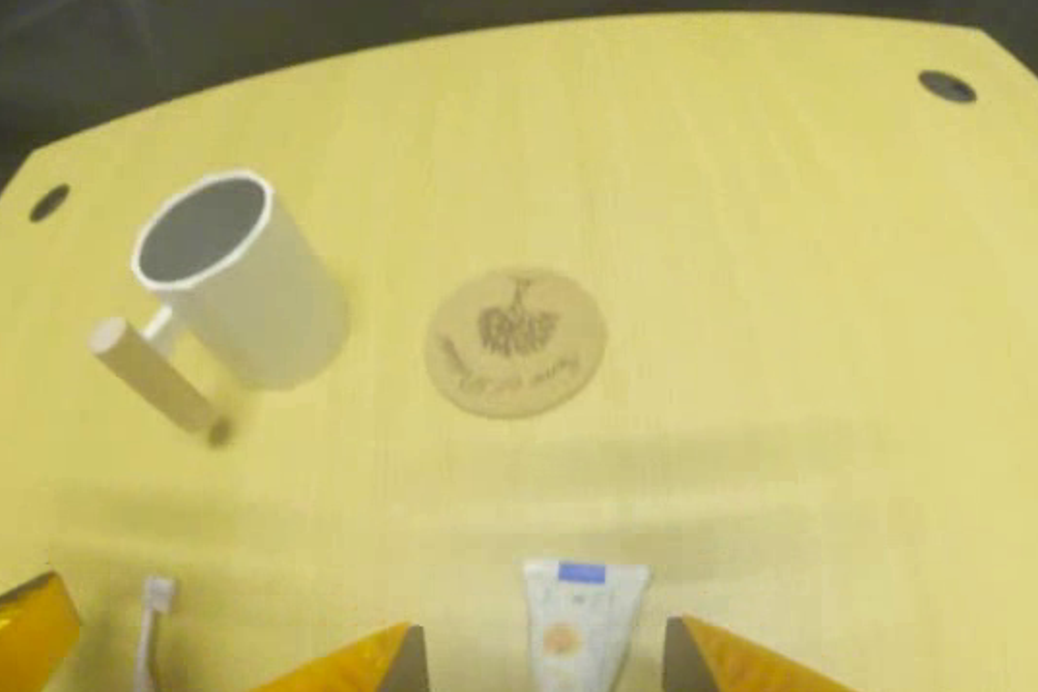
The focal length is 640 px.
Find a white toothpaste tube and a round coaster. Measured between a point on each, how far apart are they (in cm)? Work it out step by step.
White toothpaste tube: pixel (582, 596), depth: about 24.3 cm
Round coaster: pixel (513, 345), depth: about 32.3 cm
Offset across the image: about 12.3 cm
Depth offset = 32.3 - 24.3 = 8.0 cm
Straight-line distance = sqrt(offset across the image^2 + depth offset^2) = sqrt(12.3^2 + 8.0^2) = 14.7 cm
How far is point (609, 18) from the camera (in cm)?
49.9
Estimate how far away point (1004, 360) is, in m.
0.27
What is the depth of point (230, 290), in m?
0.25
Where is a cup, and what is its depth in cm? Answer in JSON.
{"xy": [229, 267], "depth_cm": 24.4}
